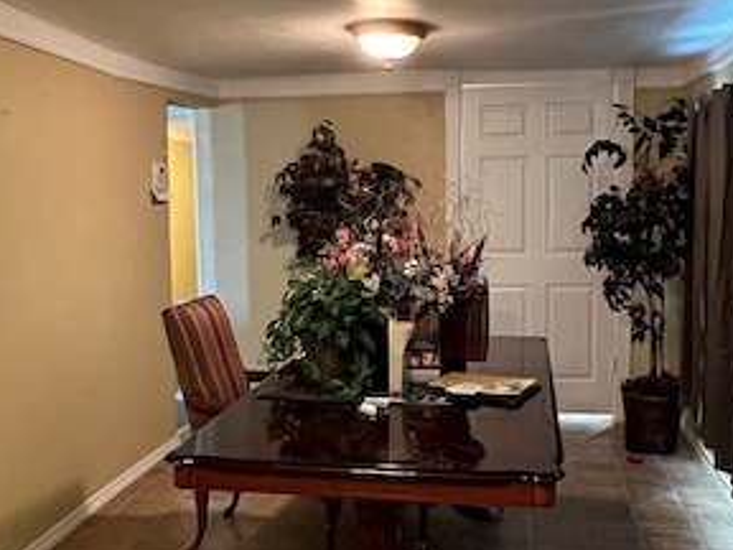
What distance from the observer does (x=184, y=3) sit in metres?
3.10

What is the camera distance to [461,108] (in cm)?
523

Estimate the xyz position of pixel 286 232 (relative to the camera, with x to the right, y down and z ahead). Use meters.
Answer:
(-0.52, -0.27, 5.51)

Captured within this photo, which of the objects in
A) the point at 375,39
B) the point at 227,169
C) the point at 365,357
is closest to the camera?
the point at 365,357

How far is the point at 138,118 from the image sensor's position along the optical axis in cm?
440

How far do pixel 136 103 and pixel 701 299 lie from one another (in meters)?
3.00

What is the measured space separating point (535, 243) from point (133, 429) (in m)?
2.61

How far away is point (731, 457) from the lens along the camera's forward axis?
3304 millimetres

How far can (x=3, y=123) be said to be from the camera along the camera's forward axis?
3219 mm

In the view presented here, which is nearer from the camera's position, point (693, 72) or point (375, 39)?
point (375, 39)

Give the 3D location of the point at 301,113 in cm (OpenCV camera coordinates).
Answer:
(-41, -103, 542)

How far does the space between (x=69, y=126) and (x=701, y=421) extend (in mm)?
3172

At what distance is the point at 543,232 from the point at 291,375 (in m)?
2.64

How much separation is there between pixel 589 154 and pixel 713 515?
7.15 ft

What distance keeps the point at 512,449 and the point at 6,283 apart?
6.74 ft

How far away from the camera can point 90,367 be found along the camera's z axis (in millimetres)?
3899

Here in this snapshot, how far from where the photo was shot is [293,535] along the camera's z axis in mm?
3589

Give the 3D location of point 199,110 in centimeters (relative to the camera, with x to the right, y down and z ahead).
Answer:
(-108, -107, 555)

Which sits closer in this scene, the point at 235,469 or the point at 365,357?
the point at 235,469

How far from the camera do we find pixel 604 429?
5074 mm

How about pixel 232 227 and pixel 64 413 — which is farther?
pixel 232 227

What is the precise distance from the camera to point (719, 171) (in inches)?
143

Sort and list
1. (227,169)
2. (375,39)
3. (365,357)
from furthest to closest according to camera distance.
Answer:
1. (227,169)
2. (375,39)
3. (365,357)
